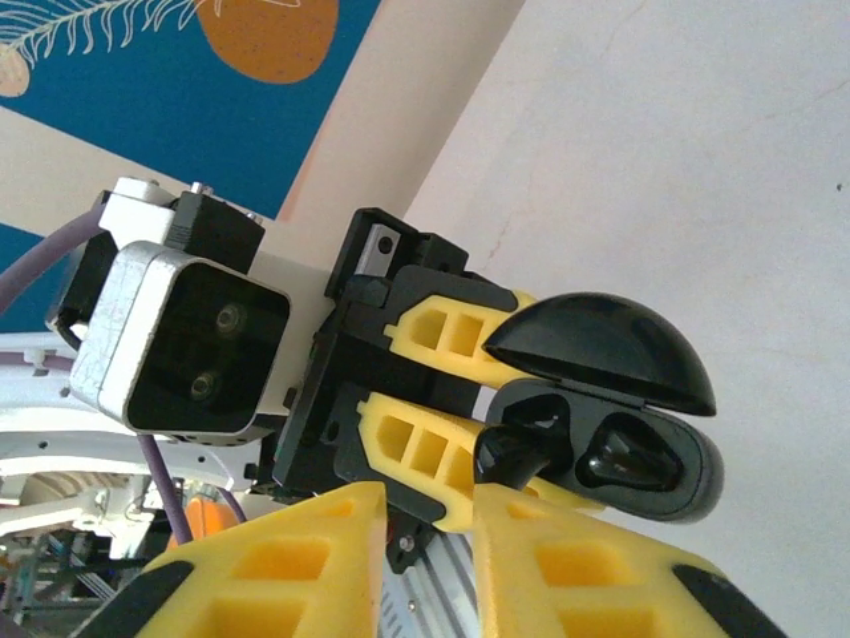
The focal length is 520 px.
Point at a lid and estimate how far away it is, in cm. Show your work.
Location: (606, 342)
Opposite edges: (509, 319), (704, 368)
Apparent size = √((704 − 509)² + (368 − 319)²) = 201 px
Physical size ≈ 3.7 cm
Depth = focal length × physical size / apparent size = 520 × 3.7 / 201 = 9.6 cm
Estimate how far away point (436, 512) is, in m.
0.129
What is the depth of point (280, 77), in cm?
60.9
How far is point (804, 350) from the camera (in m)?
0.275
